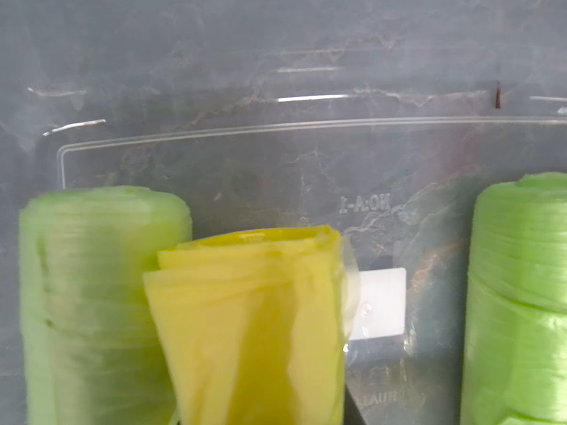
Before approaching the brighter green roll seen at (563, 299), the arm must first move 0.098m to the right and 0.023m up.
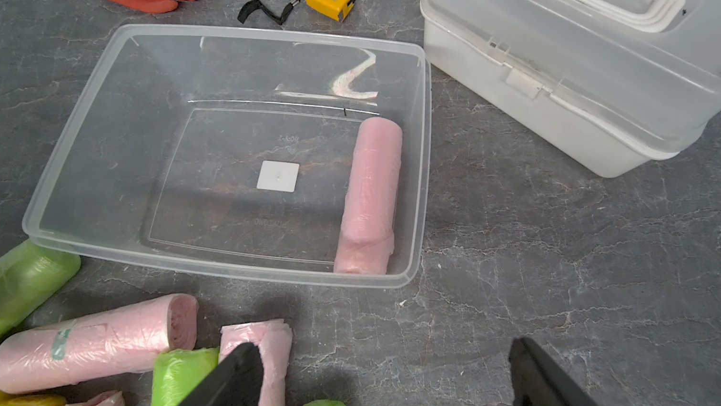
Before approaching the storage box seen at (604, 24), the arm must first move 0.167m to the right and 0.082m up.
